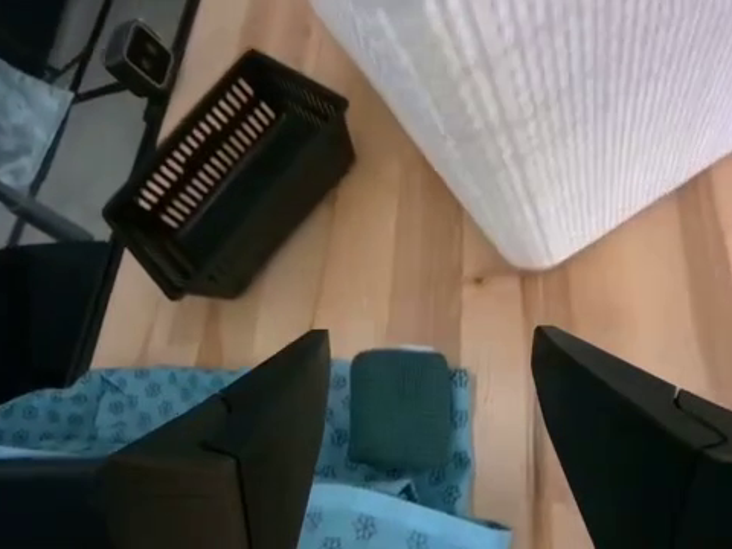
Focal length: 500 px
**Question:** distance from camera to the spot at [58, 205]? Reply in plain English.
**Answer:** The camera sees the spot at [58, 205] at a depth of 78.1 in.

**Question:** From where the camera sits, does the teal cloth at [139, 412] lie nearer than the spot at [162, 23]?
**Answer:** yep

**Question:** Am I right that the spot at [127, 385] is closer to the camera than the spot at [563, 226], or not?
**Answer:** nope

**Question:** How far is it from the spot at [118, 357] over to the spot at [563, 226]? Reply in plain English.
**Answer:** Going straight from the spot at [118, 357] to the spot at [563, 226] covers 12.4 in.

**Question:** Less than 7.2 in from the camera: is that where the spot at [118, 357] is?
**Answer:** nope

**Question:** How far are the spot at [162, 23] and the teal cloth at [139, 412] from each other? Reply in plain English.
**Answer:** Between the spot at [162, 23] and the teal cloth at [139, 412], the distance is 90.2 in.

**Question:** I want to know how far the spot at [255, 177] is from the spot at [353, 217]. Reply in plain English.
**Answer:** The distance from the spot at [255, 177] to the spot at [353, 217] is 3.8 in.

